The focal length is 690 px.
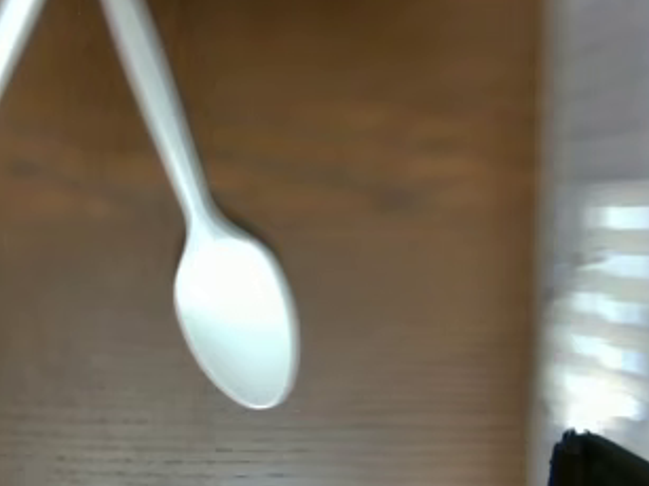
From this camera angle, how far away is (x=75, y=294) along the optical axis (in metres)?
0.23

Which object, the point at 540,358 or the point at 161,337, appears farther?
the point at 540,358

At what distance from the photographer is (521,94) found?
25.9 centimetres

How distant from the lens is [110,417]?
0.24 metres

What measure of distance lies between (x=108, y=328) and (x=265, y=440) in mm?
70

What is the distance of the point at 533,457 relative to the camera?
27.0 centimetres

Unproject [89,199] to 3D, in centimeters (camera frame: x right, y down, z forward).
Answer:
(-8.3, -1.5, 23.3)

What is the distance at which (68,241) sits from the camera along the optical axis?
0.23 metres

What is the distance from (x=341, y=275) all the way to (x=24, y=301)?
0.11 meters

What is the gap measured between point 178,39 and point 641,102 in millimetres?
169

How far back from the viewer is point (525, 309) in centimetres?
26.5

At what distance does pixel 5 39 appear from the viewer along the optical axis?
0.732ft

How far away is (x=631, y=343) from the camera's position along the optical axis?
0.891ft

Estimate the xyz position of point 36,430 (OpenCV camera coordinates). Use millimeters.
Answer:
(-103, 67, 235)

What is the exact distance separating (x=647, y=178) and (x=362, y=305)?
0.374 ft

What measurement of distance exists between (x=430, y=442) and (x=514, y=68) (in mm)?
139

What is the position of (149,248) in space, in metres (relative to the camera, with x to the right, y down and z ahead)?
(-0.063, 0.002, 0.238)

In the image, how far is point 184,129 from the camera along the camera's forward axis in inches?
9.34

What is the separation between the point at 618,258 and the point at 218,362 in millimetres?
150
